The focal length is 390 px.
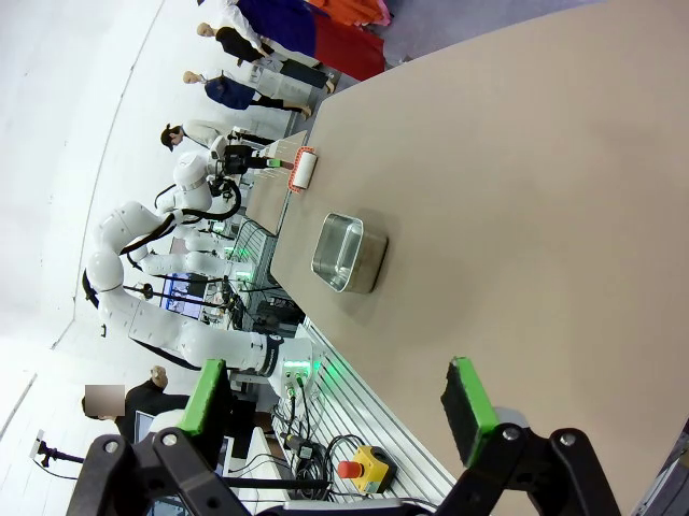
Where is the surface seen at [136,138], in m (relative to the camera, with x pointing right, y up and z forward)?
(-2.487, 1.516, 4.003)

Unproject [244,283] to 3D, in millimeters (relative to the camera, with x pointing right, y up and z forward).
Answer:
(-581, -100, 2194)

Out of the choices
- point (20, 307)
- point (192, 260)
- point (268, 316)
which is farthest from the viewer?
point (20, 307)

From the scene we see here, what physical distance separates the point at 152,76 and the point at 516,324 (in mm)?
4869

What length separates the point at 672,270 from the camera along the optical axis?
24.1 cm

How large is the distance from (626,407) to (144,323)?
1024 millimetres

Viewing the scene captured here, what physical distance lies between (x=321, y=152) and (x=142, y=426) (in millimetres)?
1075

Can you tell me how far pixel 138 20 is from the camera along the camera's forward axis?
3.595 m

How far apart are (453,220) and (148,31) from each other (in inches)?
193.67

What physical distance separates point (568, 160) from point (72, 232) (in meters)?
5.018

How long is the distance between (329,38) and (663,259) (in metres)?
2.532

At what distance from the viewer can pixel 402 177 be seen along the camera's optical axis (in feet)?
2.163

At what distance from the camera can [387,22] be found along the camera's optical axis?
3.425 metres

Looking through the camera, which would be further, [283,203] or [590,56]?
[283,203]

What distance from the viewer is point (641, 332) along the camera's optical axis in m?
0.258

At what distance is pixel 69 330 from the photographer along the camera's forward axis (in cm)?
410.9

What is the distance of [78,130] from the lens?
365.4 centimetres

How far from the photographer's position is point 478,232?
0.468 m

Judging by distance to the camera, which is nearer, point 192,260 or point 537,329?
point 537,329

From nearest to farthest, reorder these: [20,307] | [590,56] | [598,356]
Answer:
1. [598,356]
2. [590,56]
3. [20,307]

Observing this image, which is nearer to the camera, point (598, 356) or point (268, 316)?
point (598, 356)

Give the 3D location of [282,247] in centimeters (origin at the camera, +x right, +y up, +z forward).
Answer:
(-19.5, 5.6, 119.2)

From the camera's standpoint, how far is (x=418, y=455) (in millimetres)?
669
